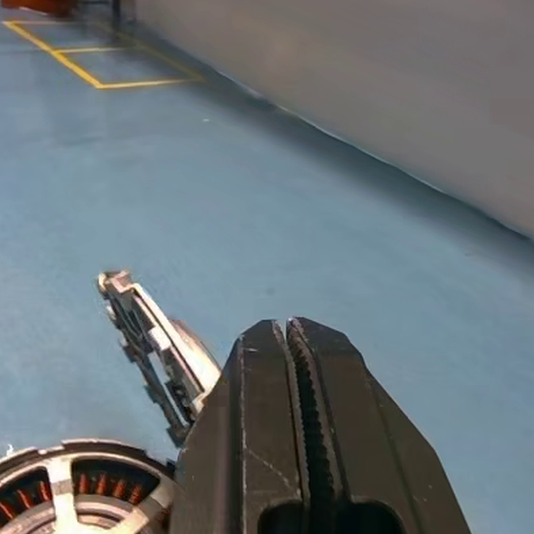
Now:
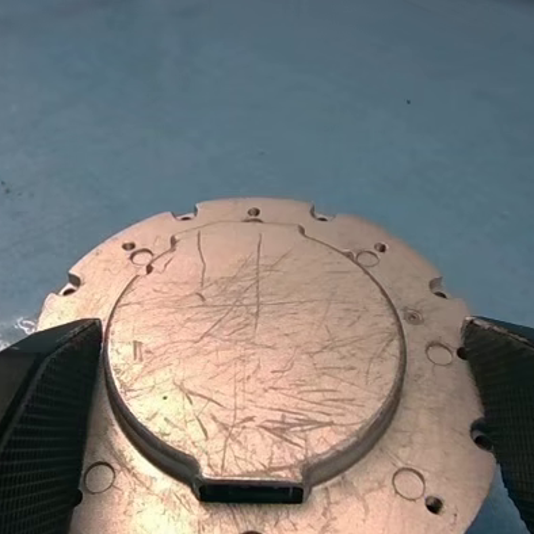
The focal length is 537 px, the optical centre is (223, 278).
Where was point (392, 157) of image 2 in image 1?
hidden
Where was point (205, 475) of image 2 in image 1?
out of view
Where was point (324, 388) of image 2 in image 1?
out of view
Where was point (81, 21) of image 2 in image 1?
[8, 165]
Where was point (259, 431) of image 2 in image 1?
out of view
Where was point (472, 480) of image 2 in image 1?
out of view
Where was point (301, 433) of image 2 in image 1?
out of view
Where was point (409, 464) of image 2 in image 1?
out of view
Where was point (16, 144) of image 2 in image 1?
out of view
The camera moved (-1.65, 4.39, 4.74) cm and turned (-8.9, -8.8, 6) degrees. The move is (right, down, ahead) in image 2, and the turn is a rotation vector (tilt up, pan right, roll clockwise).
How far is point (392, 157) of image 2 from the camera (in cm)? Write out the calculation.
Match in image 1: hidden, so can't triangulate
Depth ~ 23.8 cm
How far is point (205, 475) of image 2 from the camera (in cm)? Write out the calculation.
Match in image 1: out of view, so can't triangulate
Depth ~ 7.7 cm
